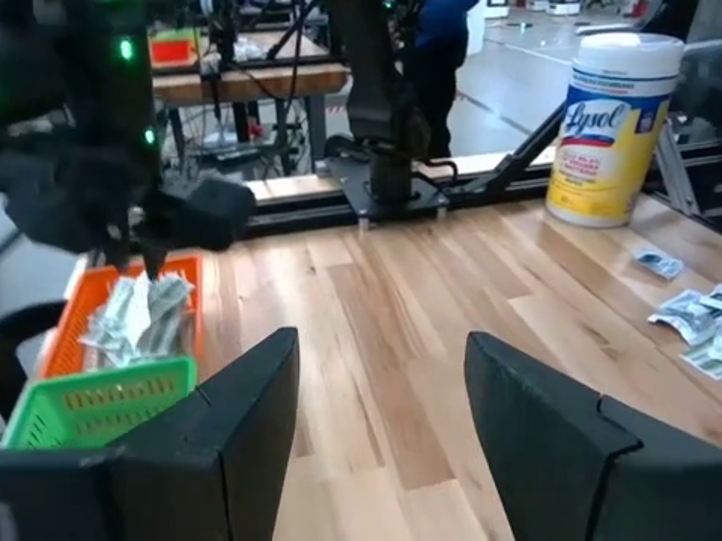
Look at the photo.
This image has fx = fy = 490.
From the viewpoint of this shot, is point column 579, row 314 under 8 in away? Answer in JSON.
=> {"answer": false}
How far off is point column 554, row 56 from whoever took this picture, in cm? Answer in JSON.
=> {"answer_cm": 477.0}
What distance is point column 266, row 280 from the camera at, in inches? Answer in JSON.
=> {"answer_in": 20.9}
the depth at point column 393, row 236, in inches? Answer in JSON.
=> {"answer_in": 24.0}
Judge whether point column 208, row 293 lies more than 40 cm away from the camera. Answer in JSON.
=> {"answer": true}
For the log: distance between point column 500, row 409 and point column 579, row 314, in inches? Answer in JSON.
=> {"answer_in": 16.8}
